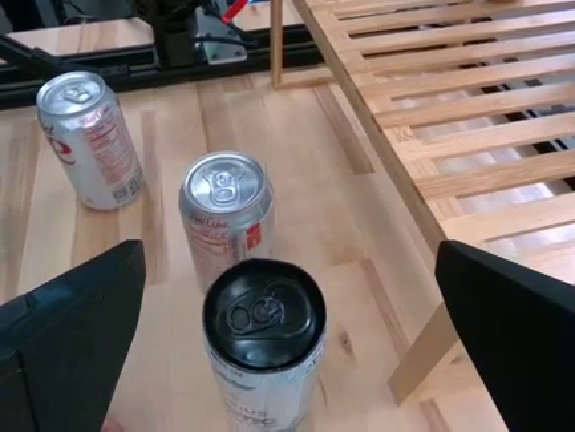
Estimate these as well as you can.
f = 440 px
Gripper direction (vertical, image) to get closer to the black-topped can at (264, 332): down.
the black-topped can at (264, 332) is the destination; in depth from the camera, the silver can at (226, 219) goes closer
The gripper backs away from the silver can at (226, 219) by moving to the right.
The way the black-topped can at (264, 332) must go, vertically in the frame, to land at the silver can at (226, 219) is up.
